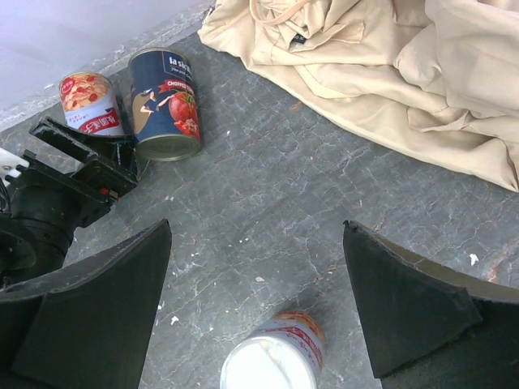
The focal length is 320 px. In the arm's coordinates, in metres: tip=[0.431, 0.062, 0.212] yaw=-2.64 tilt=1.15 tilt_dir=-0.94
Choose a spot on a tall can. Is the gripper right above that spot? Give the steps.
Tall can: at (281, 354)
Going straight down, the gripper lands at: (308, 255)
Offset right in the image: about -0.005 m
Offset up in the image: about -0.071 m
Image right, in the arm's axes = (cos(yaw), sin(yaw)) = (cos(-2.64), sin(-2.64)) = (-0.877, -0.481)
Image up, in the arm's axes = (-sin(yaw), cos(yaw)) = (0.481, -0.877)
Move = offset right * image right + offset up * image up = -0.005 * (-0.877, -0.481) + (-0.071) * (0.481, -0.877) = (-0.030, 0.065) m
Goal = tip + move = (0.431, 0.062) + (-0.030, 0.065) = (0.401, 0.127) m
Distance to move = sqrt((-0.030)^2 + 0.065^2) = 0.072 m
Lined up (within 0.02 m)? 0.072 >= 0.02, so no
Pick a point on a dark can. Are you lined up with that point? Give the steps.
Dark can: at (166, 130)
Going straight down, the gripper lands at: (308, 255)
Offset right in the image: about -0.133 m
Offset up in the image: about 0.126 m
Image right, in the arm's axes = (cos(yaw), sin(yaw)) = (cos(-2.64), sin(-2.64)) = (-0.877, -0.481)
Image up, in the arm's axes = (-sin(yaw), cos(yaw)) = (0.481, -0.877)
Move = offset right * image right + offset up * image up = -0.133 * (-0.877, -0.481) + 0.126 * (0.481, -0.877) = (0.177, -0.047) m
Goal = tip + move = (0.431, 0.062) + (0.177, -0.047) = (0.608, 0.015) m
Distance to move = sqrt(0.177^2 + (-0.047)^2) = 0.183 m
Lined up (within 0.02 m)? 0.183 >= 0.02, so no
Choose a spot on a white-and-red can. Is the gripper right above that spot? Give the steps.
White-and-red can: at (87, 95)
Going straight down, the gripper lands at: (308, 255)
Offset right in the image: about -0.249 m
Offset up in the image: about 0.189 m
Image right, in the arm's axes = (cos(yaw), sin(yaw)) = (cos(-2.64), sin(-2.64)) = (-0.877, -0.481)
Image up, in the arm's axes = (-sin(yaw), cos(yaw)) = (0.481, -0.877)
Move = offset right * image right + offset up * image up = -0.249 * (-0.877, -0.481) + 0.189 * (0.481, -0.877) = (0.309, -0.046) m
Goal = tip + move = (0.431, 0.062) + (0.309, -0.046) = (0.740, 0.016) m
Distance to move = sqrt(0.309^2 + (-0.046)^2) = 0.312 m
Lined up (within 0.02 m)? 0.312 >= 0.02, so no
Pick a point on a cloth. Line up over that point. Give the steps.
Cloth: at (417, 76)
Going straight down, the gripper lands at: (308, 255)
Offset right in the image: about 0.113 m
Offset up in the image: about 0.154 m
Image right, in the arm's axes = (cos(yaw), sin(yaw)) = (cos(-2.64), sin(-2.64)) = (-0.877, -0.481)
Image up, in the arm's axes = (-sin(yaw), cos(yaw)) = (0.481, -0.877)
Move = offset right * image right + offset up * image up = 0.113 * (-0.877, -0.481) + 0.154 * (0.481, -0.877) = (-0.025, -0.189) m
Goal = tip + move = (0.431, 0.062) + (-0.025, -0.189) = (0.406, -0.127) m
Distance to move = sqrt((-0.025)^2 + (-0.189)^2) = 0.191 m
Lined up before moving (within 0.02 m)? 0.191 >= 0.02, so no
